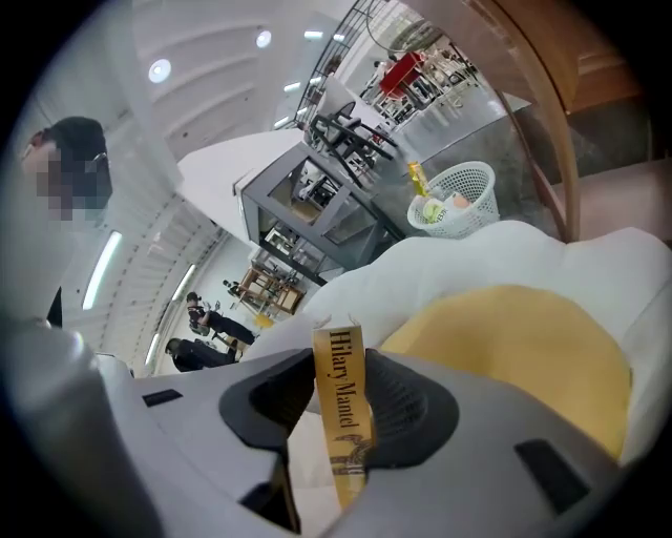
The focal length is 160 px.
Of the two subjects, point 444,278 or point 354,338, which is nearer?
point 354,338

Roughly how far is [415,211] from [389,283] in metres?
0.291

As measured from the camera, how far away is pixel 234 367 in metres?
0.066

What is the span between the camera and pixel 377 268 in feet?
1.302

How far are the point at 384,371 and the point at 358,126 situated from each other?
1.750m

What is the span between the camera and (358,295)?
380mm

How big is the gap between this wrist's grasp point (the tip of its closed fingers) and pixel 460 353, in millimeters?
190

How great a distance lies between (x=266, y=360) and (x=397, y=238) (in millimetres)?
920

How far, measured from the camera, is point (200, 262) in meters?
3.920

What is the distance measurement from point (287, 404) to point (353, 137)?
1405 millimetres

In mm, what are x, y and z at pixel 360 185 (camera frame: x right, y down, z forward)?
(178, -747, 1276)

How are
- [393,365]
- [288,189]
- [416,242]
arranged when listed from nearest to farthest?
[393,365]
[416,242]
[288,189]

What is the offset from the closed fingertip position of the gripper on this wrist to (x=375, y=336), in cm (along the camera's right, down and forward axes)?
(8.4, 9.1, 22.4)

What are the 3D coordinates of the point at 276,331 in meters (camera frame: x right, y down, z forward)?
(-0.178, 0.168, 0.412)

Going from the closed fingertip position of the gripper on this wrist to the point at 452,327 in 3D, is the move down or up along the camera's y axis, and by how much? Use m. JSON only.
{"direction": "down", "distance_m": 0.031}

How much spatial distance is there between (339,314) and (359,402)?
0.294 metres

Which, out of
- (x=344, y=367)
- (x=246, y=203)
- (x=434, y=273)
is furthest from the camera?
(x=246, y=203)

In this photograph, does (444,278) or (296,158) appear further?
(296,158)

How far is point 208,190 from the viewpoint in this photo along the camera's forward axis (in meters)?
2.359

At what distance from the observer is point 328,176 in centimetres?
70.8

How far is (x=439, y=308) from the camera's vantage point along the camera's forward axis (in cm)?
24.6

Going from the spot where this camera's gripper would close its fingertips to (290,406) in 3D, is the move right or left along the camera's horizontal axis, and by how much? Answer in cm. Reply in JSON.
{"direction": "left", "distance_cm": 2.2}

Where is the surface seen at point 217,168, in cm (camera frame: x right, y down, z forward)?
(-261.5, -220.0, 255.2)

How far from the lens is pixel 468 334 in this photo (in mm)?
176

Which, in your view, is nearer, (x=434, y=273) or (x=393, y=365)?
(x=393, y=365)

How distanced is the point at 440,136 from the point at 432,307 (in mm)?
784

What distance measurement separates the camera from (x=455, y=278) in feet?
0.827
